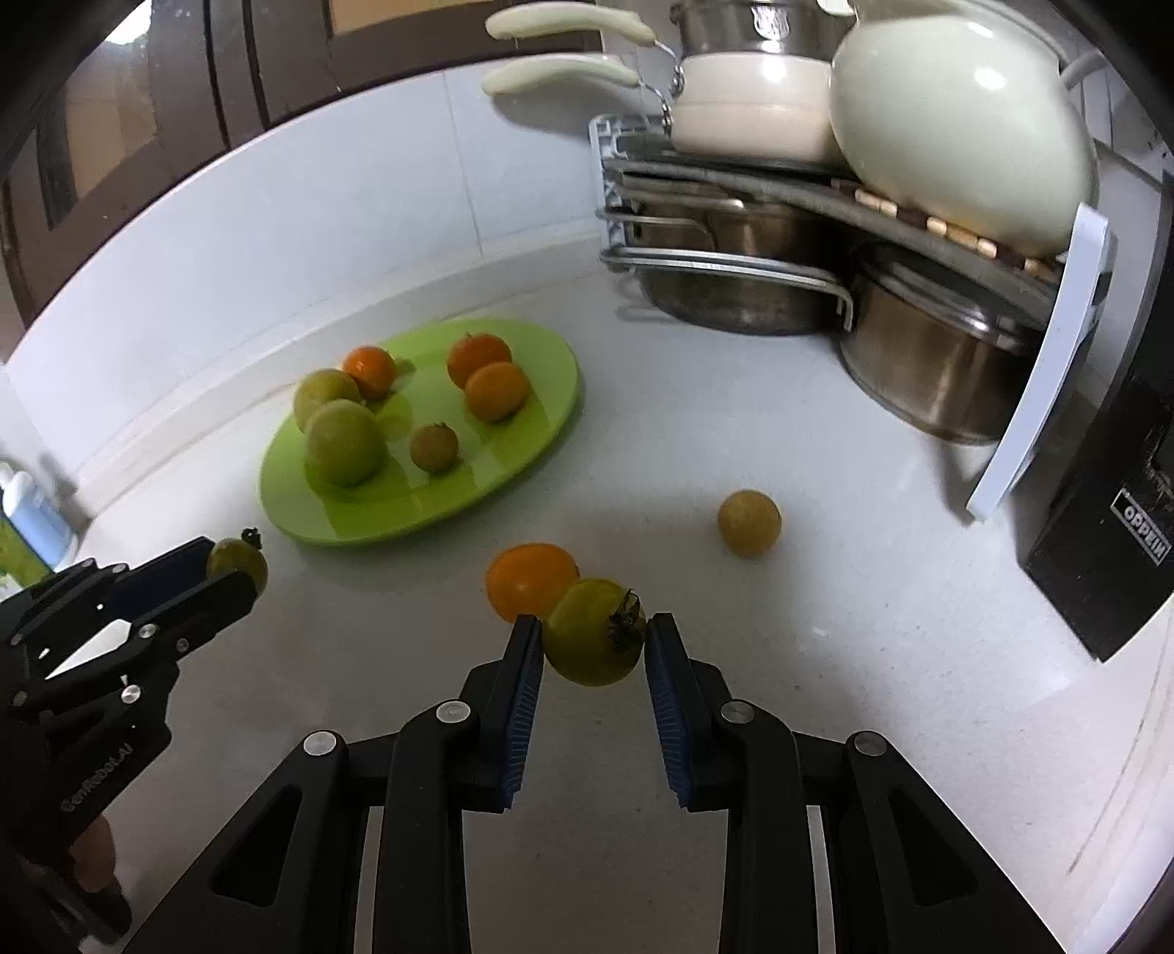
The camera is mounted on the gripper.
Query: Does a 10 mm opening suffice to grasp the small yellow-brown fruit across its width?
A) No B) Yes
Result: A
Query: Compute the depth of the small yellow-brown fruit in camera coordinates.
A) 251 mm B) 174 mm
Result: B
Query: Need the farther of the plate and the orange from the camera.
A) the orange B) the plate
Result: B
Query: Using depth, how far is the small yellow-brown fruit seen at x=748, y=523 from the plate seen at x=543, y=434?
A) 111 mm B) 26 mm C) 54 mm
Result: A
